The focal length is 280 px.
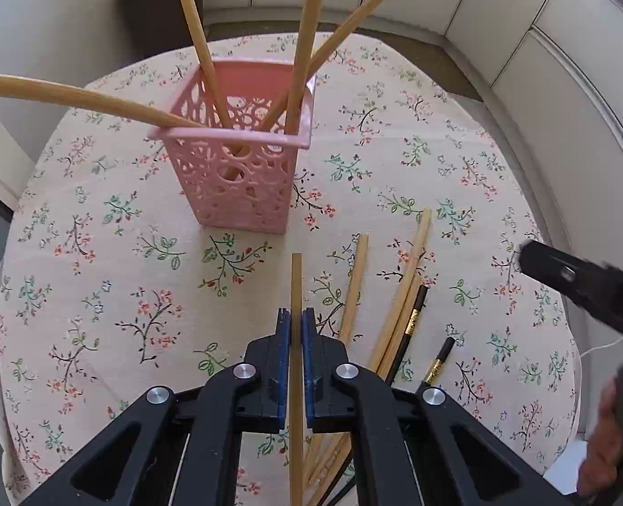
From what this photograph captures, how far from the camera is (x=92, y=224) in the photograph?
18.5 cm

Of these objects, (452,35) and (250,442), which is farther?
(452,35)

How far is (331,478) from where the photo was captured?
0.149 metres

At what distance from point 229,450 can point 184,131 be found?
0.401ft

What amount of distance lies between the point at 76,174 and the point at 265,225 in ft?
0.706

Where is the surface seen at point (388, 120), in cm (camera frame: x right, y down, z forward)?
(8.5, -14.4, 27.1)

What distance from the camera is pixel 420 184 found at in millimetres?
244

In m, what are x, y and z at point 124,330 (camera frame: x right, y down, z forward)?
(-0.135, 0.057, 0.163)

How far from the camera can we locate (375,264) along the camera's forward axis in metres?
0.209

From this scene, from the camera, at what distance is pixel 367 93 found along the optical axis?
27.9cm

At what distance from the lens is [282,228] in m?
0.195

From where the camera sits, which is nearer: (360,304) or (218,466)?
(218,466)

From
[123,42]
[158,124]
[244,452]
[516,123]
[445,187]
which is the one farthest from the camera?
[516,123]

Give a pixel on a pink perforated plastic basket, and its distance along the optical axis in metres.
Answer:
(237,171), 0.139 metres

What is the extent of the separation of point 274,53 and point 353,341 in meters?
0.327

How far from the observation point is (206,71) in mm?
132

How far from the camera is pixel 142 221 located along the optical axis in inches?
7.60

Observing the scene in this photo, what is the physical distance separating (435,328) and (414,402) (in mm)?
150
